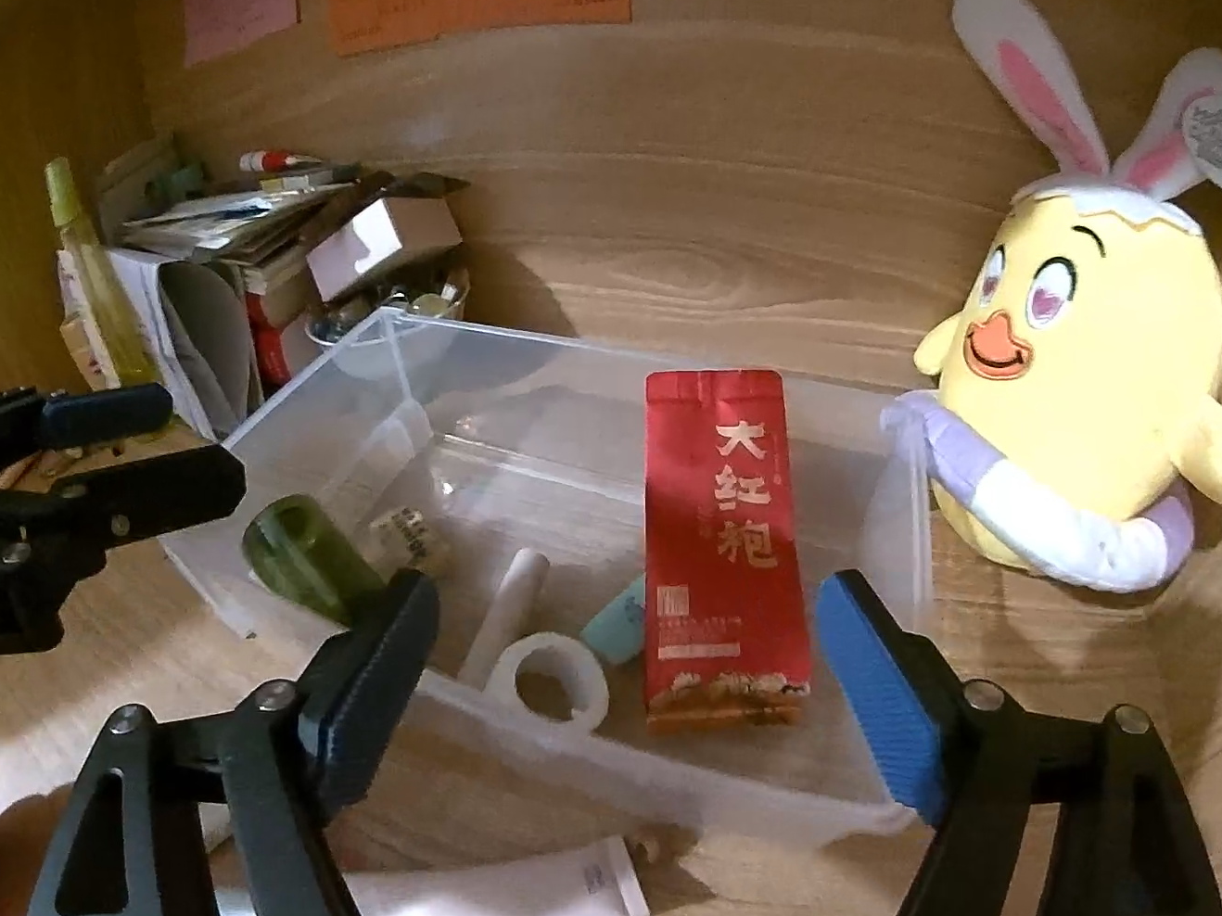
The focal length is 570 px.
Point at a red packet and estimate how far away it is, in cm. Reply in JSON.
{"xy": [725, 600], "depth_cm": 18.5}
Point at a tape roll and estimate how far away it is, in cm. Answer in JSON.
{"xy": [554, 655], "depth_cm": 18.0}
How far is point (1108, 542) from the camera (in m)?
0.14
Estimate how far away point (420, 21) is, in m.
0.27
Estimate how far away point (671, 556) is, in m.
0.20
